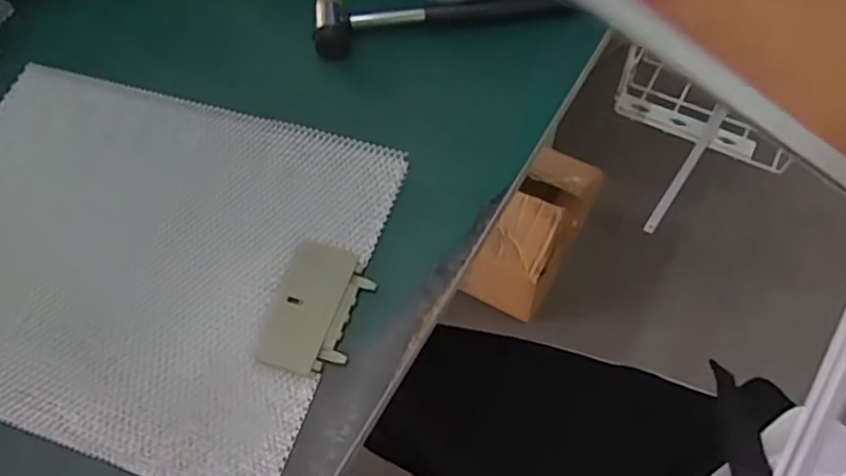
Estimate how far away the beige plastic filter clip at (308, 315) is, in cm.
40.9
